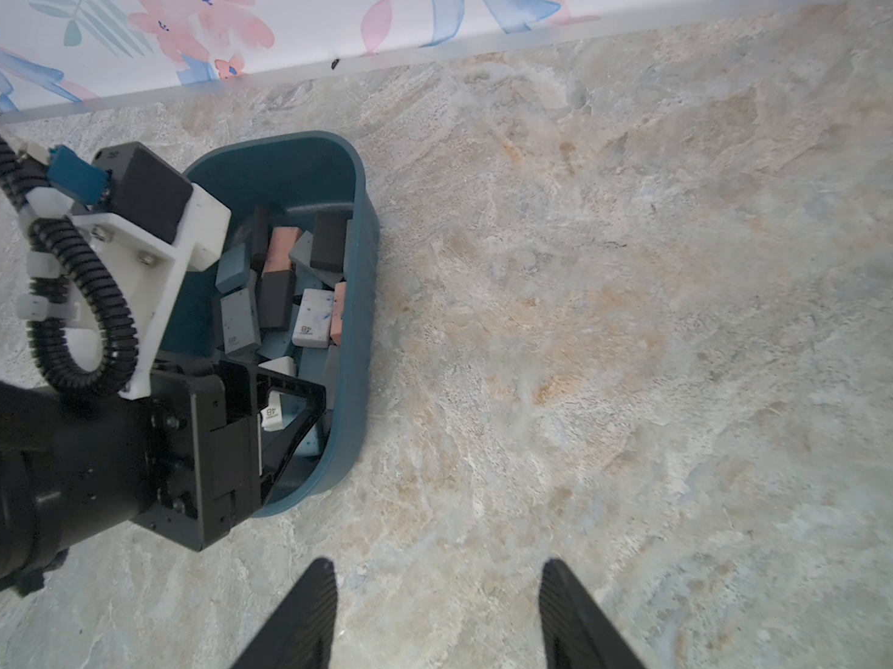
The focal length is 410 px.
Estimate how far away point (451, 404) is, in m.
0.284
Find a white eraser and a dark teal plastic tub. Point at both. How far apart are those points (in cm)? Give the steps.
White eraser: at (311, 332), depth ~ 29.6 cm
Dark teal plastic tub: at (303, 171), depth ~ 32.3 cm
Difference across the image ~ 12.1 cm
Depth difference = 32.3 - 29.6 = 2.7 cm
Total distance = sqrt(difference across the image**2 + depth difference**2) = sqrt(12.1**2 + 2.7**2) = 12.4 cm
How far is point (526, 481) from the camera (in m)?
0.260
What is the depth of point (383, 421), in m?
0.292
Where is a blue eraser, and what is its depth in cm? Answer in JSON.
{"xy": [234, 260], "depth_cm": 33.3}
